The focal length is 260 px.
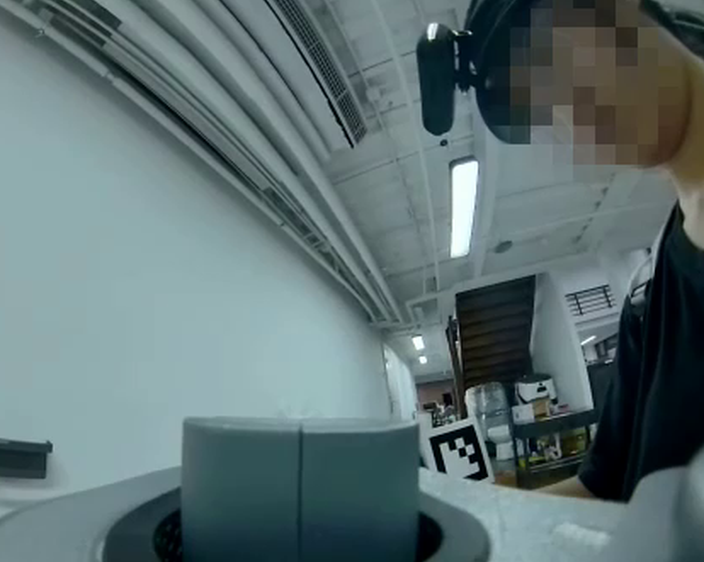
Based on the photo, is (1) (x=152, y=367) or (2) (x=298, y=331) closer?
(1) (x=152, y=367)

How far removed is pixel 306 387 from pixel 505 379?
3.876m

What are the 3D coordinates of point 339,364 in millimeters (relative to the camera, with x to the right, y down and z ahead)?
(-107, 795, 2383)

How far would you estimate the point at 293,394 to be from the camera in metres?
1.476

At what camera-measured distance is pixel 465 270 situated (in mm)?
3468

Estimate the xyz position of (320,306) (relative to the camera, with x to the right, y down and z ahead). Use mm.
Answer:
(-283, 229, 2331)

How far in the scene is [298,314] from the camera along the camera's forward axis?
1.873 meters

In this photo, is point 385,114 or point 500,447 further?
point 500,447

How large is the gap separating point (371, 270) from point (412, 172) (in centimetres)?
97.4

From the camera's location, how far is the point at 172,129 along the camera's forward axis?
1.005m

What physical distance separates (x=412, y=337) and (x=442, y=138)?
3.534m

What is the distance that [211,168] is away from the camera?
1.365 m

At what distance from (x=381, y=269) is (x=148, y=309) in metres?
2.793

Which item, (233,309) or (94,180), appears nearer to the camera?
(94,180)

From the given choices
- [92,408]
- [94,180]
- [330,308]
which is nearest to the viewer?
[92,408]

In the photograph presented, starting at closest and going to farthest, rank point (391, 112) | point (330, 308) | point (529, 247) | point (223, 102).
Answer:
point (223, 102) → point (391, 112) → point (330, 308) → point (529, 247)

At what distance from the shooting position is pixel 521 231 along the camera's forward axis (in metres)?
2.766

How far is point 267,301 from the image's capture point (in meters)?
1.535

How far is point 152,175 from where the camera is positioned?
925 mm

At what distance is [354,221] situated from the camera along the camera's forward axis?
2.521 metres

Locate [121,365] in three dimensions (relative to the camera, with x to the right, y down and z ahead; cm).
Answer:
(-71.8, 24.6, 57.4)

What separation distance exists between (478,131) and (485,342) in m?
3.315

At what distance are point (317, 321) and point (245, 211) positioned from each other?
1.070 meters
